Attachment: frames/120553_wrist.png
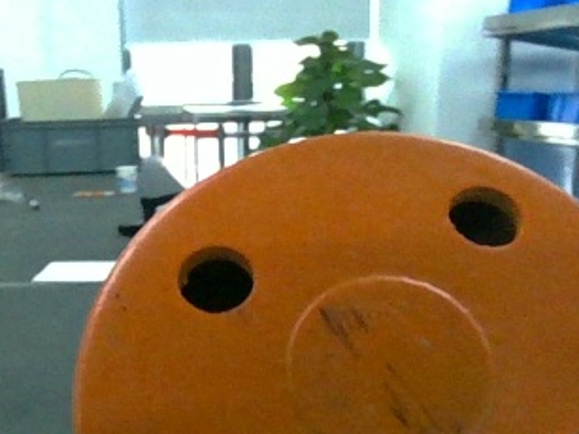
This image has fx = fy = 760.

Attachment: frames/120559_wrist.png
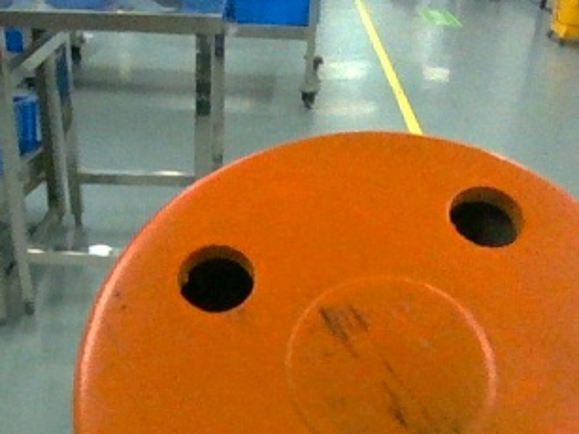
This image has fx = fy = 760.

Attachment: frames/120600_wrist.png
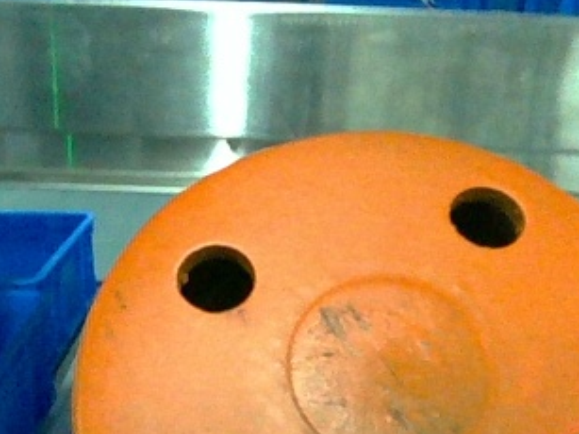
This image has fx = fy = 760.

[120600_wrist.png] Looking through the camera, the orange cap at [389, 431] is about 2.7 in away.
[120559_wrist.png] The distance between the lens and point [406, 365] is 3.0 in.
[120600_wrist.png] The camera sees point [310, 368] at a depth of 2.7 in.
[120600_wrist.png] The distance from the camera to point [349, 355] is 2.7 in.
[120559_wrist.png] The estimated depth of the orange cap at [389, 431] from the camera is 2.9 in.
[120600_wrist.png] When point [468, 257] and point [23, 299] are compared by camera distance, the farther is point [23, 299].
